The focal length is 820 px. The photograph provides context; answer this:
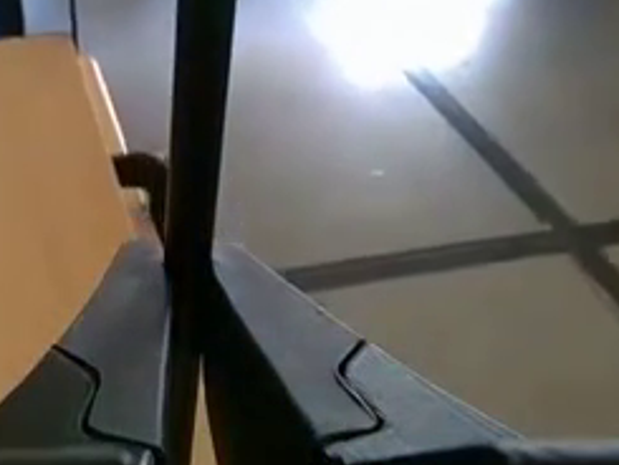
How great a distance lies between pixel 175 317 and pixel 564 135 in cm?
223.7

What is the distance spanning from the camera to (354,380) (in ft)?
0.238

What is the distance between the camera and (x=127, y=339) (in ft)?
0.247

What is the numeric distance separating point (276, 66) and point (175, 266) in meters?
2.295

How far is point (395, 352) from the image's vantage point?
1.612 meters

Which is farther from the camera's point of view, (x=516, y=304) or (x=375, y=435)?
(x=516, y=304)

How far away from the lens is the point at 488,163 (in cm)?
210.3

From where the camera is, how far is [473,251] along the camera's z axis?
1.846 meters

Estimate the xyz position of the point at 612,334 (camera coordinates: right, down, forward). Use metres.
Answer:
(0.545, 0.183, 1.715)

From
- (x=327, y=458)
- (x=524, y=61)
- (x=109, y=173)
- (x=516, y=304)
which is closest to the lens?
(x=327, y=458)

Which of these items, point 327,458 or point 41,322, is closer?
point 327,458

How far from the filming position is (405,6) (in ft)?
8.849

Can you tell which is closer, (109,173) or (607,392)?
(109,173)

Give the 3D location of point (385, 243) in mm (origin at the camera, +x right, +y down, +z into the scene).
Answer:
(149, 20, 1834)

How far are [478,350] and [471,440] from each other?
1.613 m

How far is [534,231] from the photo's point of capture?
75.58 inches

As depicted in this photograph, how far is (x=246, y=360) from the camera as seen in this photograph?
80mm

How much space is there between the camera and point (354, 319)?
165.7 centimetres

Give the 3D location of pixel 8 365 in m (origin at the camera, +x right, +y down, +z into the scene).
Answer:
(-0.097, 0.044, 0.257)

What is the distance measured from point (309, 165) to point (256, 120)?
21.8 centimetres

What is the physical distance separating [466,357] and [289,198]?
1.735 feet

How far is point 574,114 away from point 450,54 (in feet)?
1.283

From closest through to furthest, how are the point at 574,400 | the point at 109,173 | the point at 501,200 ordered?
1. the point at 109,173
2. the point at 574,400
3. the point at 501,200
